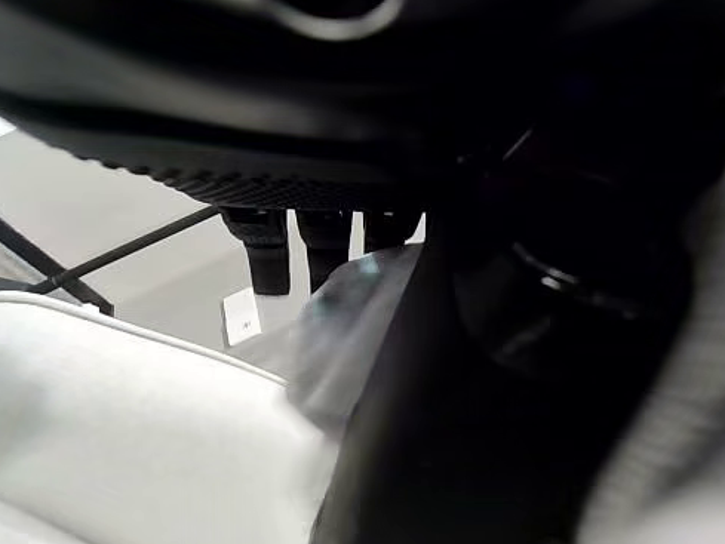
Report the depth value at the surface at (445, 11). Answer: ~1.9in
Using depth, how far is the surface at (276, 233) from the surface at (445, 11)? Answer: ~3.5in
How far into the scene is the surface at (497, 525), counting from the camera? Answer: ~2.7in
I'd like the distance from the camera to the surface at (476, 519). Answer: ~2.8in
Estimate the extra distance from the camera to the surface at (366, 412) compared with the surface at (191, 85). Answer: ~1.0in
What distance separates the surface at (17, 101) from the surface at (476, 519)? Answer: ~3.4in
